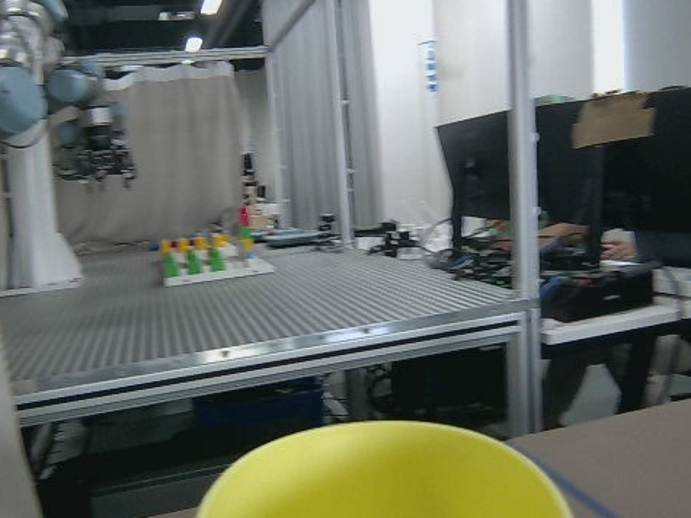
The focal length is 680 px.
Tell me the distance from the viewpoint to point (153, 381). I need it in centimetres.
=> around 94.1 centimetres
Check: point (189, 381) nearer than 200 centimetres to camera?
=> yes
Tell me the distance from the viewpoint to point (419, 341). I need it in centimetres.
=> around 104.1 centimetres
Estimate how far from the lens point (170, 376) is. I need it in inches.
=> around 37.0 inches
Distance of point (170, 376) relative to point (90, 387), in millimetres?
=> around 106 millimetres
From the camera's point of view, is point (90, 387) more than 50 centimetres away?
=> yes
